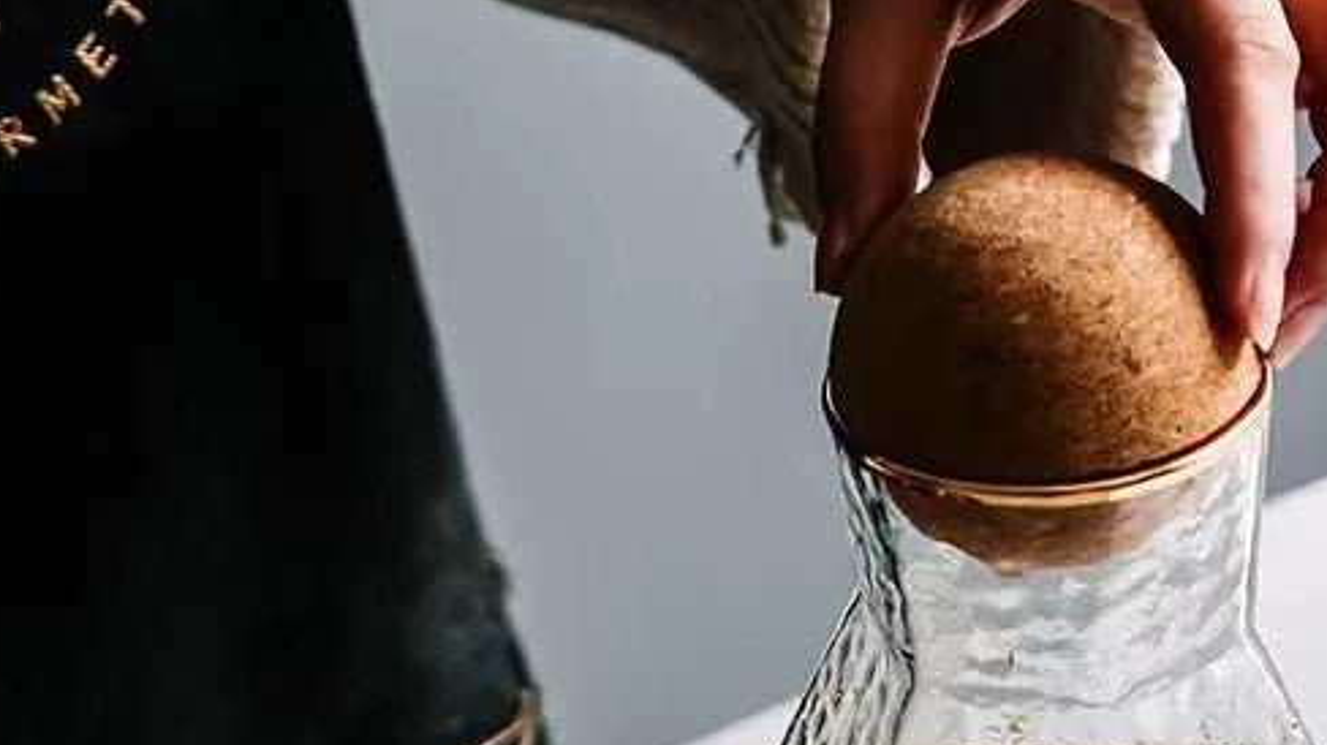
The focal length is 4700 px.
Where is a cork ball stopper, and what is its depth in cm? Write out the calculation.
Location: (1034, 330)
Endpoints: (833, 346), (1219, 314)
Span in the image = sqrt((1219 - 833)^2 + (346 - 314)^2) = 387 px
Physical span ≈ 6.1 cm
Distance from the camera = focal length * physical span / span in the image = 4700 * 6.1 / 387 = 74.1 cm
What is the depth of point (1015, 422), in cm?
73.1
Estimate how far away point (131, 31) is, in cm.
103.2
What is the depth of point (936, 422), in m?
0.736
